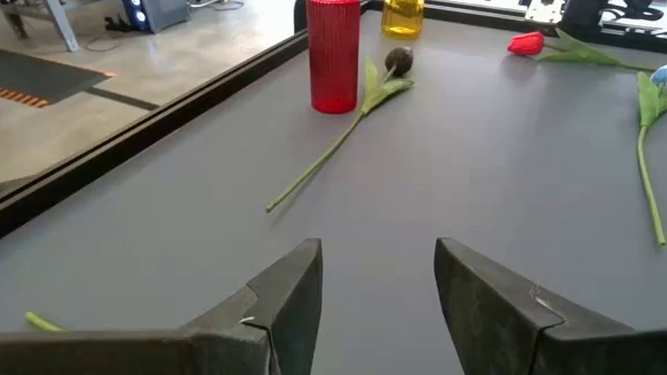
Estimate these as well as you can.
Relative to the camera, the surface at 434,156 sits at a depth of 34.8 centimetres.
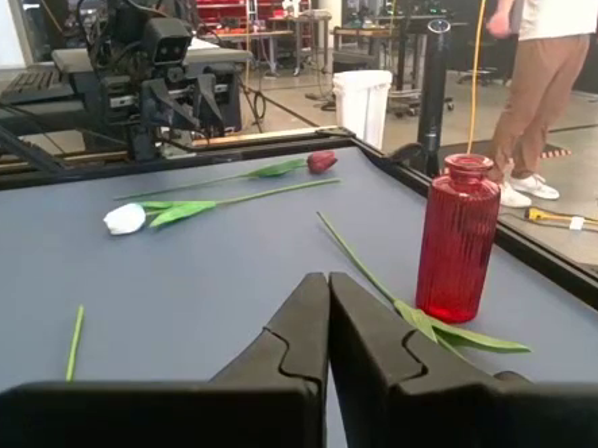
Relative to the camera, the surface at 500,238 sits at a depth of 47.7 centimetres.
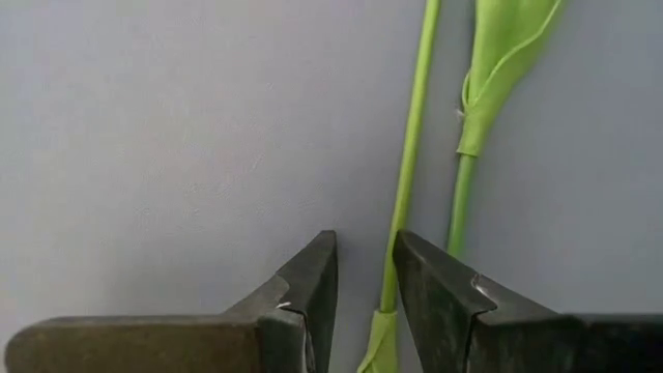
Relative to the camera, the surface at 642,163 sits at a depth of 11.3 centimetres.
